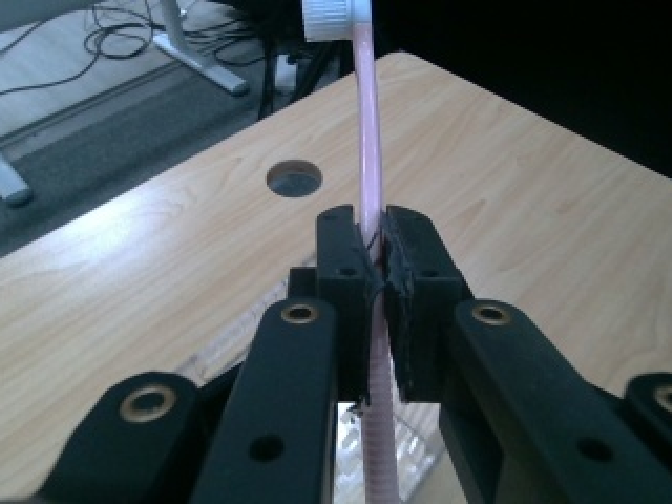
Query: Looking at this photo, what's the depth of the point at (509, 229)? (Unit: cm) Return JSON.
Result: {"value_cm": 37}
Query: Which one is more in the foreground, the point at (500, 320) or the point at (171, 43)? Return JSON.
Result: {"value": "point at (500, 320)"}
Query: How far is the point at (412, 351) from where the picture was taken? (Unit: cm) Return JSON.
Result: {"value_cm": 8}
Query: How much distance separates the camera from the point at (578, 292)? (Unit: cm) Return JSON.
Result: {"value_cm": 33}
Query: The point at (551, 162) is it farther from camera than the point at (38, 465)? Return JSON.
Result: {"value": true}
